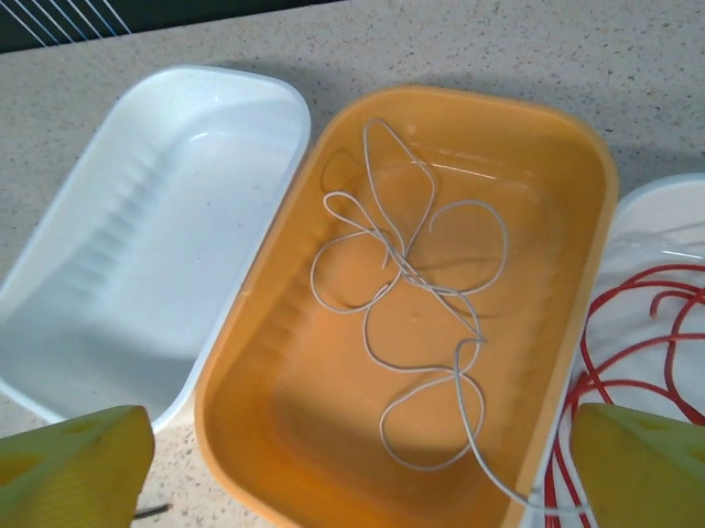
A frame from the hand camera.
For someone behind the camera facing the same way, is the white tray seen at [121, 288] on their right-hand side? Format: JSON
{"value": "no"}
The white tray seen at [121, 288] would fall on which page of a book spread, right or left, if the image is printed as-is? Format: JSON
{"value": "left"}
